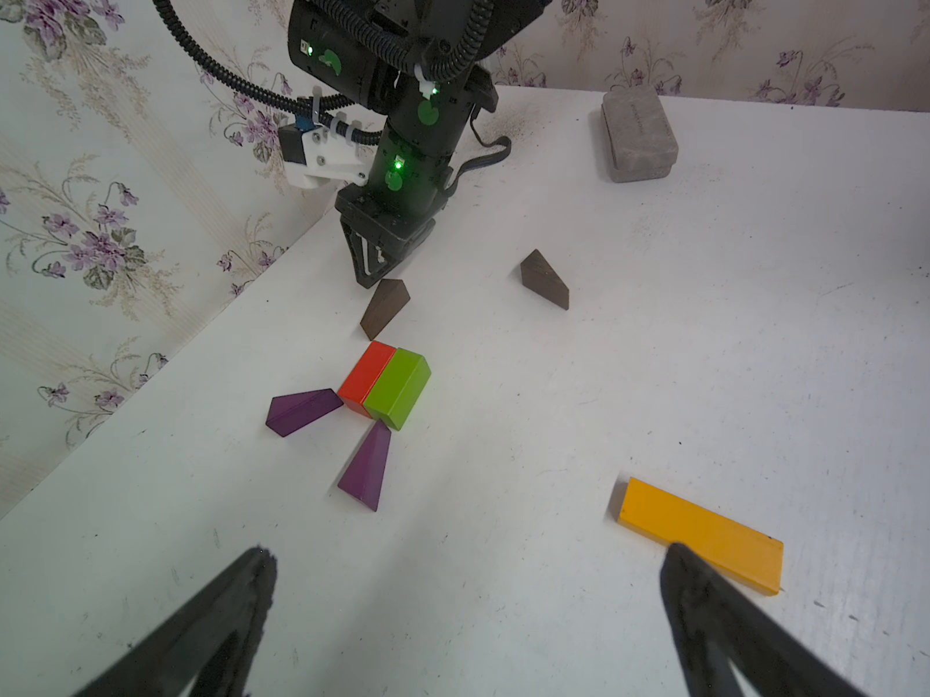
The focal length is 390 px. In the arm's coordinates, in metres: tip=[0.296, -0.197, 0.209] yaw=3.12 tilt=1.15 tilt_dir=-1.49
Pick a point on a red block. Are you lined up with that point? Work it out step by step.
Red block: at (367, 371)
Spot straight below the gripper: (539, 631)
Gap right in the picture ≈ -0.130 m
Gap up in the picture ≈ 0.182 m
Picture right, in the arm's axes = (cos(yaw), sin(yaw)) = (cos(3.12), sin(3.12)) = (-1.000, 0.022)
Picture up, in the arm's axes = (-sin(yaw), cos(yaw)) = (-0.022, -1.000)
Move = gap right * picture right + gap up * picture up = -0.130 * (-1.000, 0.022) + 0.182 * (-0.022, -1.000) = (0.126, -0.185) m
New position = tip + move = (0.296, -0.197) + (0.126, -0.185) = (0.422, -0.382) m
Distance to move = sqrt(0.126^2 + (-0.185)^2) = 0.224 m
Lined up (within 0.02 m)? 0.224 >= 0.02, so no
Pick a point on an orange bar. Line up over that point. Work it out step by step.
Orange bar: at (747, 555)
Spot straight below the gripper: (539, 631)
Gap right in the picture ≈ 0.130 m
Gap up in the picture ≈ 0.032 m
Picture right, in the arm's axes = (cos(yaw), sin(yaw)) = (cos(3.12), sin(3.12)) = (-1.000, 0.022)
Picture up, in the arm's axes = (-sin(yaw), cos(yaw)) = (-0.022, -1.000)
Move = gap right * picture right + gap up * picture up = 0.130 * (-1.000, 0.022) + 0.032 * (-0.022, -1.000) = (-0.131, -0.029) m
New position = tip + move = (0.296, -0.197) + (-0.131, -0.029) = (0.165, -0.226) m
Distance to move = sqrt((-0.131)^2 + (-0.029)^2) = 0.134 m
Lined up before the move (within 0.02 m)? 0.134 >= 0.02, so no
